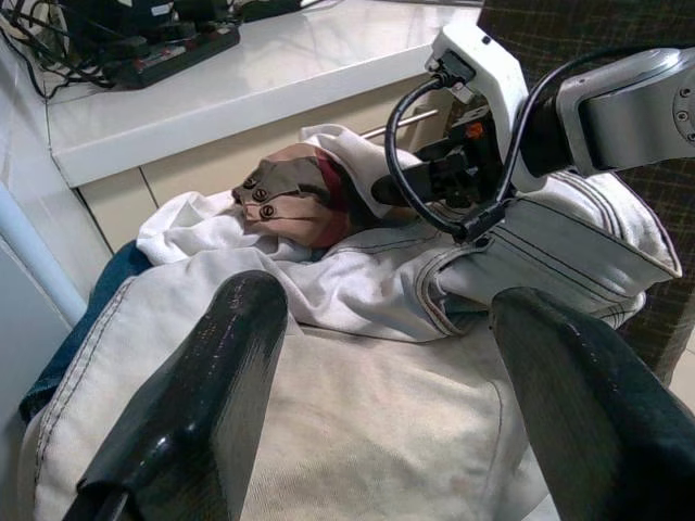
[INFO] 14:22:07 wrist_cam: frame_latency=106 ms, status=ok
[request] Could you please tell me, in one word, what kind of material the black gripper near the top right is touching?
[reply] Fabric
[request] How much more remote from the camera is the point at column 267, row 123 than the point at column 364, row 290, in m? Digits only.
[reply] 0.229
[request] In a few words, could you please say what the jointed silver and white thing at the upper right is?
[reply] A robot arm
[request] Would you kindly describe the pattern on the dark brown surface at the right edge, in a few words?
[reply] A grid of thin lines
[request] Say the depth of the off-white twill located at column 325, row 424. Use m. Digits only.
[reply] 0.202
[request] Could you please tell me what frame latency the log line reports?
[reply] The log line reports a frame latency of 106 ms.
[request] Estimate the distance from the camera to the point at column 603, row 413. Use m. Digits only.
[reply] 0.061
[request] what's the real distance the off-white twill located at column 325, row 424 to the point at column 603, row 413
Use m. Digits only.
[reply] 0.158
